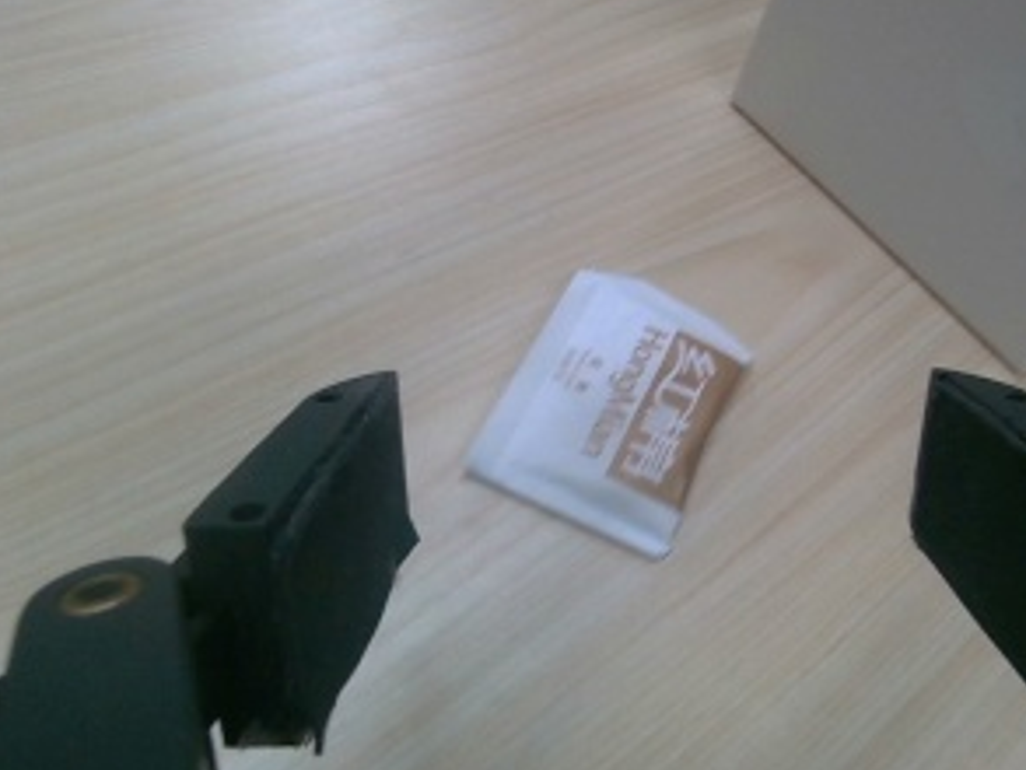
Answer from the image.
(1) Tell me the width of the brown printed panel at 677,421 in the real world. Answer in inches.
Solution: Roughly 0.7 in
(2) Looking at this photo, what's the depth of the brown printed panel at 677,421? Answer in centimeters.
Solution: Roughly 18.3 cm
